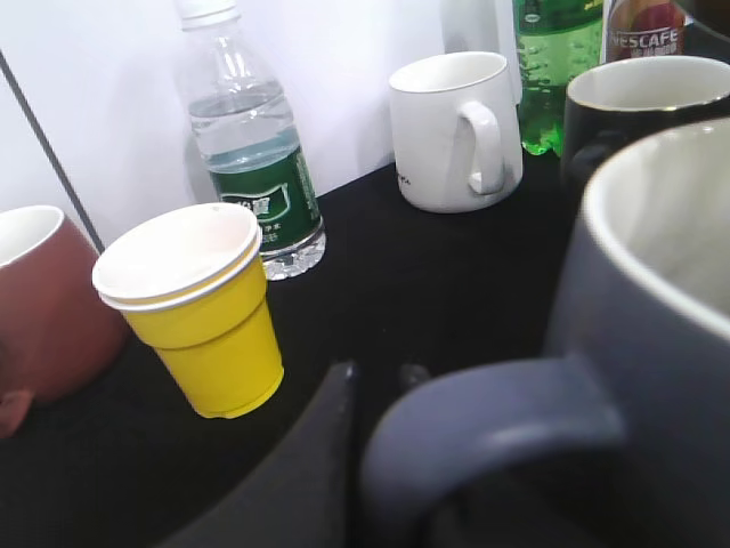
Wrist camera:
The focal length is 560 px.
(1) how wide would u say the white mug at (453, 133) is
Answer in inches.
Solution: 3.4 in
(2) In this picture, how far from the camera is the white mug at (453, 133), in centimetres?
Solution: 36.0 cm
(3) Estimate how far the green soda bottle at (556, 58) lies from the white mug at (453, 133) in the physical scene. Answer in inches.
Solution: 4.3 in
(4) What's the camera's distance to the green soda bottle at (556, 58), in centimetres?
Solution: 40.2 cm
